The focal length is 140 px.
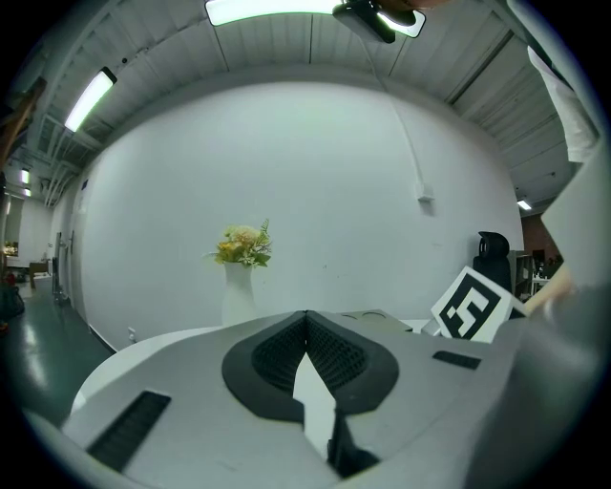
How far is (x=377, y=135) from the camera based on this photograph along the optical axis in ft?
2.072

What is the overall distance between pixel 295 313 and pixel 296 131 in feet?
2.668

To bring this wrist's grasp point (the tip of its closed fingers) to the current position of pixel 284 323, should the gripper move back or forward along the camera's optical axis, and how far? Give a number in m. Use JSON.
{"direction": "back", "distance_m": 0.023}

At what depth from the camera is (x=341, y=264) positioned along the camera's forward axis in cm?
56.5

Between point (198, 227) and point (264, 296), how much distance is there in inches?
17.34

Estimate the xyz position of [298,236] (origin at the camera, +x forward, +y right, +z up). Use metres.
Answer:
(0.575, -0.024, 0.024)

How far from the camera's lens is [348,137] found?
0.626 m

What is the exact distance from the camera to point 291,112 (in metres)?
0.643

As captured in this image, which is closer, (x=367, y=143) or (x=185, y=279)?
(x=185, y=279)

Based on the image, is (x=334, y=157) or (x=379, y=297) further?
(x=334, y=157)

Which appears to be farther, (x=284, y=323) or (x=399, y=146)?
(x=399, y=146)

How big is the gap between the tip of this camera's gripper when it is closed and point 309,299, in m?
0.473

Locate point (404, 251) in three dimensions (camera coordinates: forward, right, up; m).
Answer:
(0.571, 0.448, -0.042)

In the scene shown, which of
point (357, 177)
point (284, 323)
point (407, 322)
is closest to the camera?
point (284, 323)

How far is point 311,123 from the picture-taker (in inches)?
24.93

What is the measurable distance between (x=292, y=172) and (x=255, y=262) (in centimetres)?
45.1

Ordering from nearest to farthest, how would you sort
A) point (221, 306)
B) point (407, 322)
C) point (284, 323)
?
1. point (284, 323)
2. point (407, 322)
3. point (221, 306)

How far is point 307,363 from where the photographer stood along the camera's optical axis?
0.927 ft

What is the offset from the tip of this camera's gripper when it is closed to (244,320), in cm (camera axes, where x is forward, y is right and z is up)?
(21.6, -16.0, -14.6)

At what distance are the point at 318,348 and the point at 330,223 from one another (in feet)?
1.725

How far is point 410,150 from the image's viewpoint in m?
0.627

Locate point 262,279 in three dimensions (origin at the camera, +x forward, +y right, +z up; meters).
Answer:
(0.557, -0.170, -0.149)

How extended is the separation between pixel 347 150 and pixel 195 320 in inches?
43.26

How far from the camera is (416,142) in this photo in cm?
63.5

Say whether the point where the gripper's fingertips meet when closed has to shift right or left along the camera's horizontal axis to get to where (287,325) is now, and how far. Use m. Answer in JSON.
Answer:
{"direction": "left", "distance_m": 0.019}

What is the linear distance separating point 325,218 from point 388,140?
0.595 meters

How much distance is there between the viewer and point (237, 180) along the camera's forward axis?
599 millimetres
